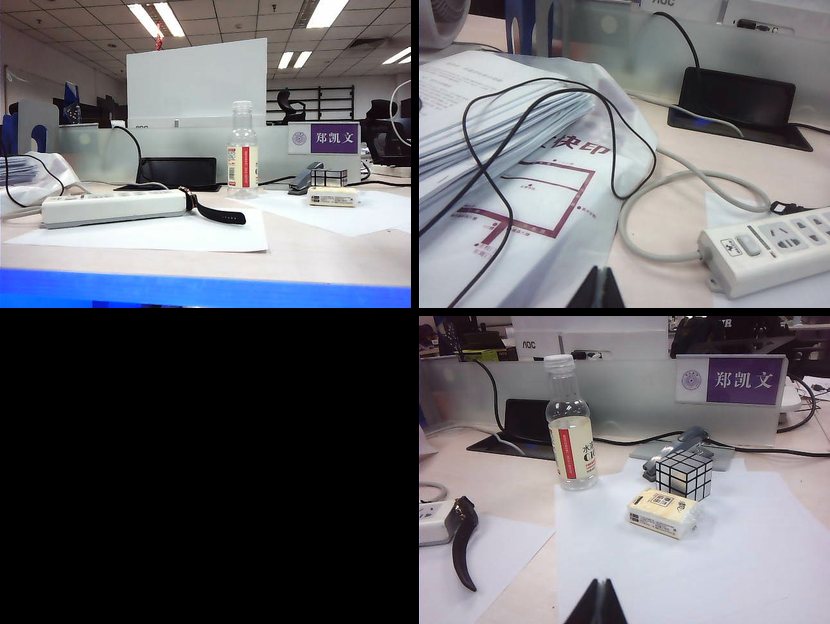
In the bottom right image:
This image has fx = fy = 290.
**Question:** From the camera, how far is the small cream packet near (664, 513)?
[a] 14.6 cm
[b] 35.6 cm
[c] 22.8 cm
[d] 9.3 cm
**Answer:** b

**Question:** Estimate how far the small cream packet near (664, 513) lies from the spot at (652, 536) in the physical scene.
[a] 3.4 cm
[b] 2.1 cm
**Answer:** a

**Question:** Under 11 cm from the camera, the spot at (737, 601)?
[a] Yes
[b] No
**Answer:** b

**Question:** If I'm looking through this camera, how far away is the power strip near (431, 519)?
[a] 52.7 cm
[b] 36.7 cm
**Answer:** b

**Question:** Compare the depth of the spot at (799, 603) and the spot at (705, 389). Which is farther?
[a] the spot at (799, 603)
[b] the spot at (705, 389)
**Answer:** b

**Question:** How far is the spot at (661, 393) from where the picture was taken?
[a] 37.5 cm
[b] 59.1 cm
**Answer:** b

